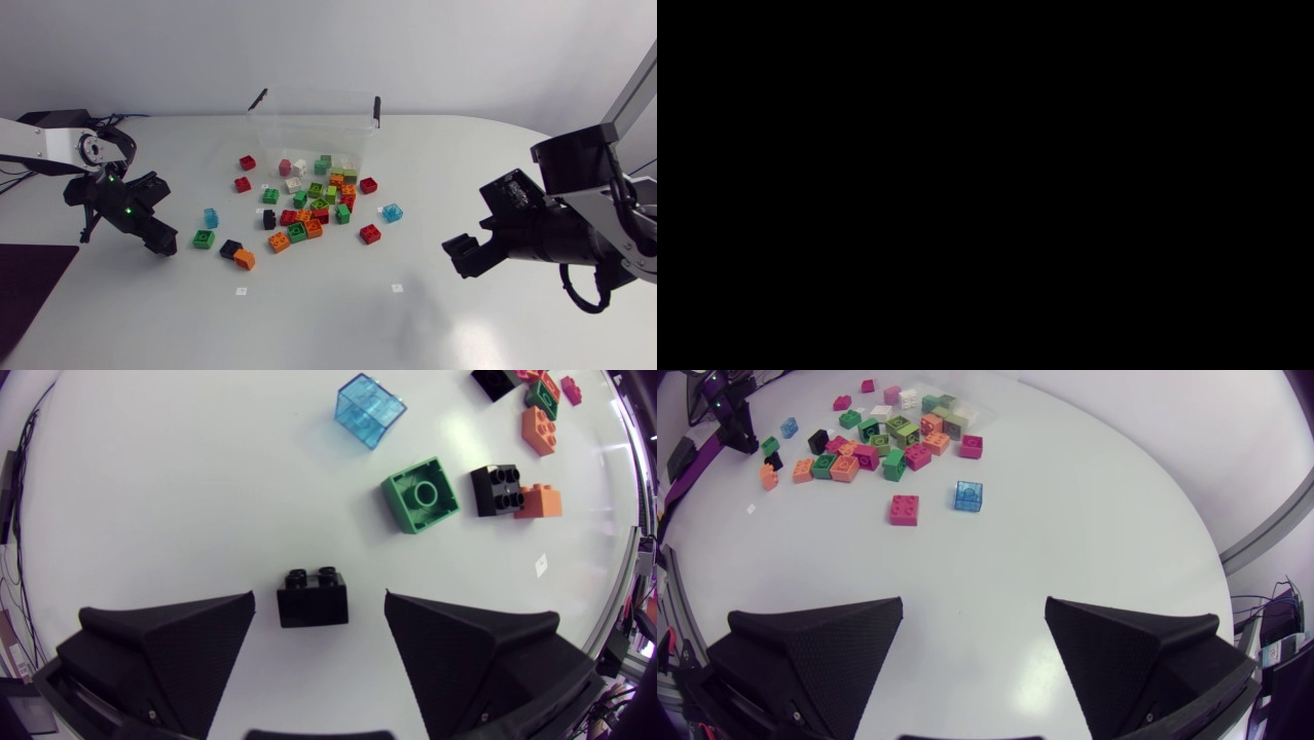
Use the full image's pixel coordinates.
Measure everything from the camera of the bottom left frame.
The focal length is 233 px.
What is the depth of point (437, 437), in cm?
12.8
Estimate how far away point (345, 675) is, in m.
0.135
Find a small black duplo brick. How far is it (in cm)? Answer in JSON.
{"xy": [312, 596], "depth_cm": 10.1}
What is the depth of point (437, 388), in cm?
12.7
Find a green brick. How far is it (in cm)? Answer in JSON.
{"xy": [421, 494], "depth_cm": 11.6}
